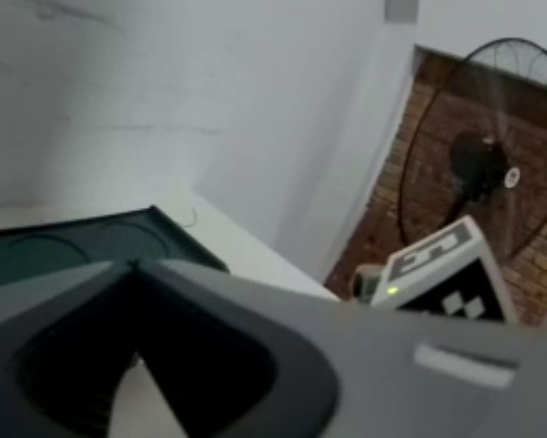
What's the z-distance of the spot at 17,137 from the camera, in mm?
299 mm
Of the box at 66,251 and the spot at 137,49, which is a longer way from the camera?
the spot at 137,49
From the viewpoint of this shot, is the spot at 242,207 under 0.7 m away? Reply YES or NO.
NO
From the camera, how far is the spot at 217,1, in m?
0.464 m
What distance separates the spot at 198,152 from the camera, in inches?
25.5 in
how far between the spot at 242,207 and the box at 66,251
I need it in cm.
72.1 cm
